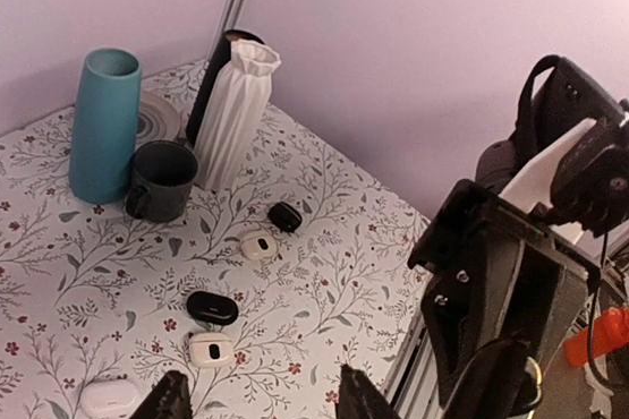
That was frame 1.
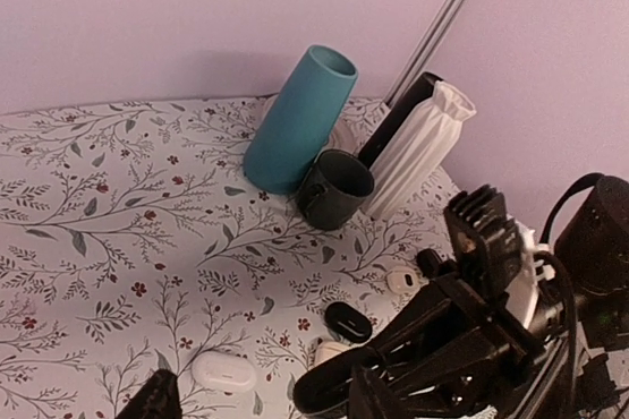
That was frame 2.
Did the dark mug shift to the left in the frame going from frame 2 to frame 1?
yes
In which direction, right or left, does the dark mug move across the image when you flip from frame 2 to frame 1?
left
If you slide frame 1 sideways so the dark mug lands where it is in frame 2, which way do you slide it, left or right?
right
